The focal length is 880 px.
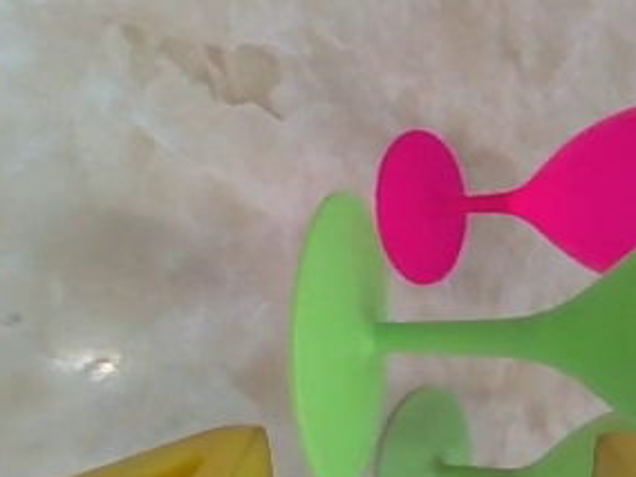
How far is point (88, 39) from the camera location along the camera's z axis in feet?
0.960

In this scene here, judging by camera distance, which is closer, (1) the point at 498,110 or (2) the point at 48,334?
(2) the point at 48,334

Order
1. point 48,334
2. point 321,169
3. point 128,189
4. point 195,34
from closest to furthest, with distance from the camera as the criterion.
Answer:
point 48,334, point 128,189, point 195,34, point 321,169

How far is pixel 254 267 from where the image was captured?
345mm

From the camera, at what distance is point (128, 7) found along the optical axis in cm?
30.5

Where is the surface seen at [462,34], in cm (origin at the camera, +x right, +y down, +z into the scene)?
(7.8, -11.0, 46.2)

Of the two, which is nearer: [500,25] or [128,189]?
[128,189]

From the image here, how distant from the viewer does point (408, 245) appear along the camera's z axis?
41.7cm

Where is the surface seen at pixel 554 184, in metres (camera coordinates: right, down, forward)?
(0.099, -0.022, 0.362)

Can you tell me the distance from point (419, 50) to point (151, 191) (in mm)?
180

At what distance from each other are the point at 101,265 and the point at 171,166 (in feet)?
0.143

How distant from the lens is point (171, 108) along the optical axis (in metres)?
0.317

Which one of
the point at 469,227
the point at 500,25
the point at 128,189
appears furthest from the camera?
the point at 500,25

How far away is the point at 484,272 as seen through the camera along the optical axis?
1.546 ft

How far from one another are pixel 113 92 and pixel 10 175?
46 mm

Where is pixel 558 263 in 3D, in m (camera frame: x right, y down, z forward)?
(0.149, 0.015, 0.537)

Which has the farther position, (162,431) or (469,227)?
(469,227)

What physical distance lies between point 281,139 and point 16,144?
113mm

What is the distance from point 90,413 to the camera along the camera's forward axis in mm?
292

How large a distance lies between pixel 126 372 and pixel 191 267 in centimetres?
4.3

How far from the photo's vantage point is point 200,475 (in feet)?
0.271

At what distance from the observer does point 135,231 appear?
30.5 centimetres

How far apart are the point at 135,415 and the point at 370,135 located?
0.164 meters
